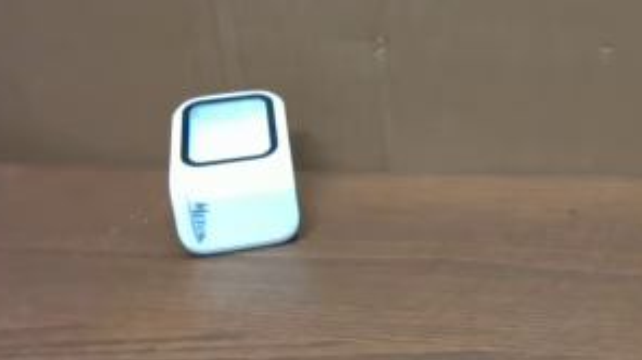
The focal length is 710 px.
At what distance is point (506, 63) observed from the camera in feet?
1.92

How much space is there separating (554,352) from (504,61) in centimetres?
28.3

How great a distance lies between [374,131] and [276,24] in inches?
5.01

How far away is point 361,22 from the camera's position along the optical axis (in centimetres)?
61.6

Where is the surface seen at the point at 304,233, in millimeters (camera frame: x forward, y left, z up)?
(567, 10, -42)

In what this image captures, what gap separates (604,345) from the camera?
0.38 m

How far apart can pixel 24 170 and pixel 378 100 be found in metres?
0.38

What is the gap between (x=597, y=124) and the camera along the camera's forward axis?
57.7 centimetres

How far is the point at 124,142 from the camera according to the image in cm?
75.5

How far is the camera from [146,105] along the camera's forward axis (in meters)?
0.73

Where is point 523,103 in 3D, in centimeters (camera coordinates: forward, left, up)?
(59.3, -17.6, 6.7)

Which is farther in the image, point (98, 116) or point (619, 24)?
point (98, 116)

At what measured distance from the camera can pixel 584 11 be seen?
21.49 inches

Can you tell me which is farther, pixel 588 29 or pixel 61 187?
pixel 61 187

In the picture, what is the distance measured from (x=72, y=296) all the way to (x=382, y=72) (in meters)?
0.30

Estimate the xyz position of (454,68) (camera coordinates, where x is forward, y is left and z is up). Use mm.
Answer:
(604, -117, 97)

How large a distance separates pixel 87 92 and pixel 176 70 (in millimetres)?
105

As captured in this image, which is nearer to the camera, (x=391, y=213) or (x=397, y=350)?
(x=397, y=350)

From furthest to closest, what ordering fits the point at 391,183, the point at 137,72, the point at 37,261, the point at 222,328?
the point at 137,72
the point at 391,183
the point at 37,261
the point at 222,328

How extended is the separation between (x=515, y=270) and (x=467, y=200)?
0.12 meters

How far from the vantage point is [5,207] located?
2.269 feet

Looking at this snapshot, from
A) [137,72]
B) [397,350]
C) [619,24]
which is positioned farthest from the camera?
[137,72]

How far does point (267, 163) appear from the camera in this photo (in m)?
0.54
